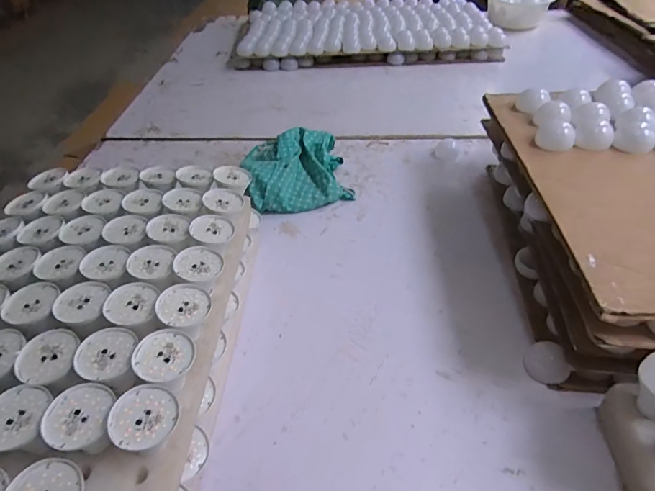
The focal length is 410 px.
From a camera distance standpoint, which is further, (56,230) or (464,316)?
(464,316)

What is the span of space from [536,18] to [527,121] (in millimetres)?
1194

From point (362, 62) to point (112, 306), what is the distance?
1312 mm

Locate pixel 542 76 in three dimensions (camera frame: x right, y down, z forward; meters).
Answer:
(0.915, -0.719, 1.755)

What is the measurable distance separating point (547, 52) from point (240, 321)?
1735 millimetres

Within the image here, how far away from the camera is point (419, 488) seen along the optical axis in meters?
0.53

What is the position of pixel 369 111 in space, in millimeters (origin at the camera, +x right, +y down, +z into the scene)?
(135, -430, 1321)

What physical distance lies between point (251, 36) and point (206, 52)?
0.678ft

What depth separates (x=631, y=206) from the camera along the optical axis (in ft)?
2.06

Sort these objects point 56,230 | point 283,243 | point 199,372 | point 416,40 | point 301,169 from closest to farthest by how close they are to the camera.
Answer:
point 199,372, point 56,230, point 283,243, point 301,169, point 416,40

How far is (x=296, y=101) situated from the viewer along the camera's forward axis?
1.35 meters

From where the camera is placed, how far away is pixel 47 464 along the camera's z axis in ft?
1.25

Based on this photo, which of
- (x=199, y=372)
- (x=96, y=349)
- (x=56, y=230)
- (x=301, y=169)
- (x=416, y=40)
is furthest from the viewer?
(x=416, y=40)

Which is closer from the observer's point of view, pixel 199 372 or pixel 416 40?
pixel 199 372

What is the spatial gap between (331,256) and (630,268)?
19.30 inches

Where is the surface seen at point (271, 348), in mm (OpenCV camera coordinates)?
(-93, 170, 685)

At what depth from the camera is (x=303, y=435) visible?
583 mm

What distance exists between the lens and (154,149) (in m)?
1.12

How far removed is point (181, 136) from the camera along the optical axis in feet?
3.91

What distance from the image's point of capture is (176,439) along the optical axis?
452 mm

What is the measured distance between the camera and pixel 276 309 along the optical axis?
2.409 feet

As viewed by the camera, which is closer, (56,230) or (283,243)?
(56,230)

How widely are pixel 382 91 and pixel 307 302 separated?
918mm
